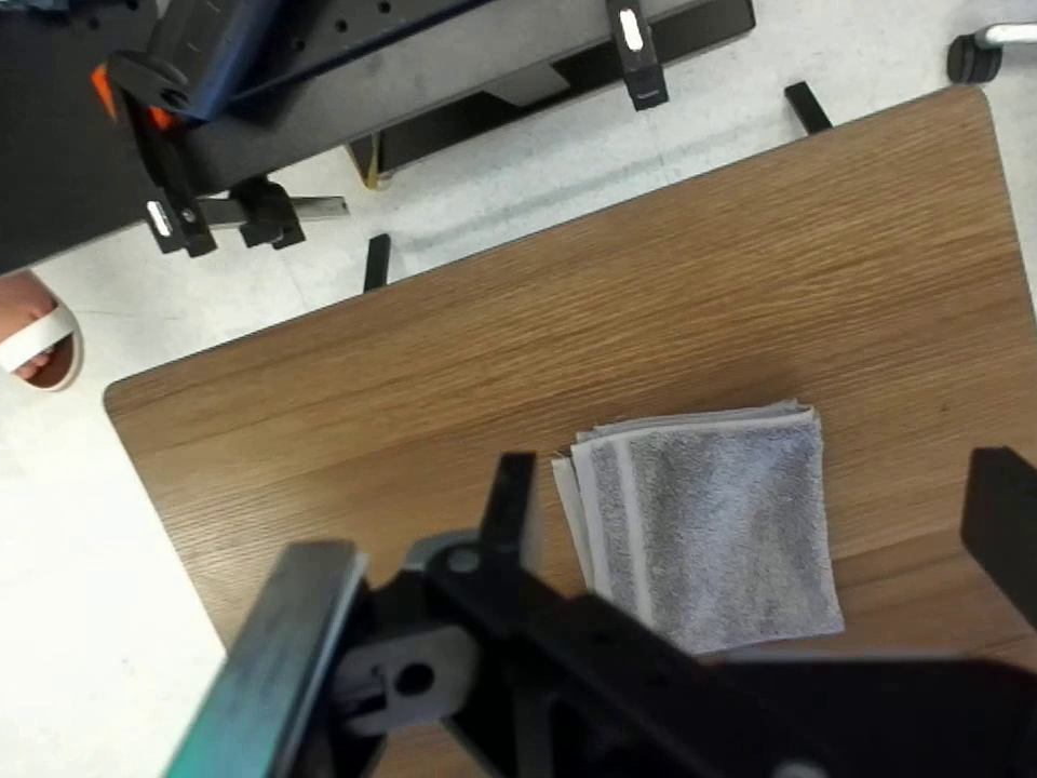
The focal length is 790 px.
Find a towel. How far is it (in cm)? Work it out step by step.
Pixel: (731, 531)
Opposite edges: (575, 548), (826, 518)
Span in the image = √((826 − 575)² + (548 − 518)²) = 253 px
Actual span ≈ 17.8 cm
Distance = focal length × actual span / span in the image = 790 × 17.8 / 253 = 55.6 cm
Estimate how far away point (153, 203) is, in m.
0.452
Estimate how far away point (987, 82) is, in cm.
106.1
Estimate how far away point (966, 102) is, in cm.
47.3
